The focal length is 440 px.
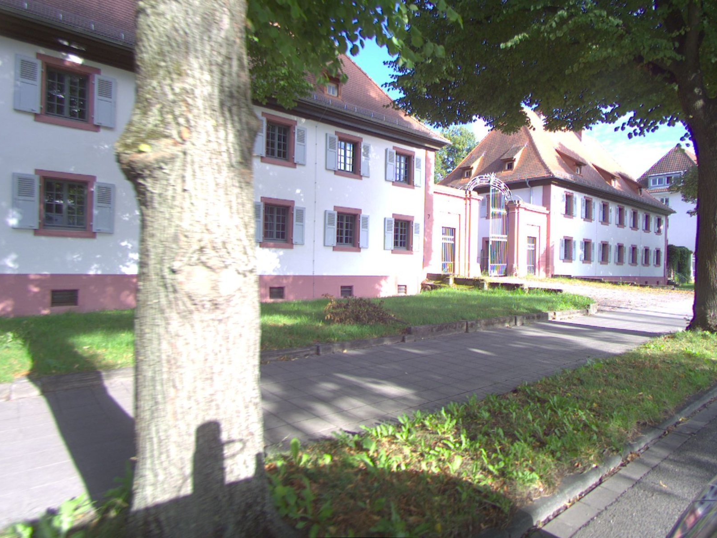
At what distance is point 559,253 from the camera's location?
2941 cm

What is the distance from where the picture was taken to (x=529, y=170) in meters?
29.7

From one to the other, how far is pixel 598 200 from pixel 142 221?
104ft

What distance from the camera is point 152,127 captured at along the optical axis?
192 centimetres

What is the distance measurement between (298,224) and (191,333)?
10078 millimetres

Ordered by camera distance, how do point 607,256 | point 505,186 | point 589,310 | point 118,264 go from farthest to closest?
1. point 607,256
2. point 505,186
3. point 118,264
4. point 589,310

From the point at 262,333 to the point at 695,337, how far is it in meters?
7.46

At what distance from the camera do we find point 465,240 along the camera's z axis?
2354 cm

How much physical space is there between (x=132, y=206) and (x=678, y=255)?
163 ft

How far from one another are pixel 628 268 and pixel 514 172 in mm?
14616

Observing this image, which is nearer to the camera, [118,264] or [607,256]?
[118,264]

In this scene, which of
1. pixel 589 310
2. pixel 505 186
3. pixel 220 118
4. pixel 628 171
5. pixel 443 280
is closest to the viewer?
pixel 220 118

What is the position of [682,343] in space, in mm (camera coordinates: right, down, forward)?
(5391, 1194, 7331)

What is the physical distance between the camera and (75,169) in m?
12.3

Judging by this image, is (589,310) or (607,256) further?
(607,256)

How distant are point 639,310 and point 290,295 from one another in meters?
11.5

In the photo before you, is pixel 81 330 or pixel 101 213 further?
pixel 101 213

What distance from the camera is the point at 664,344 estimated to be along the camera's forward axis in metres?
7.30

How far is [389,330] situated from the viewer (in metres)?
7.90

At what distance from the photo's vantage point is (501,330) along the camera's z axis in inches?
351

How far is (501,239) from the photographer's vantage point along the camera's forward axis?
26.3 m

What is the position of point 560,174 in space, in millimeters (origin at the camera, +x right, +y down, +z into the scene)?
(12952, -5804, 28163)

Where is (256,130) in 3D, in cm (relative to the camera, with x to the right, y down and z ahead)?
(-54, -70, 234)
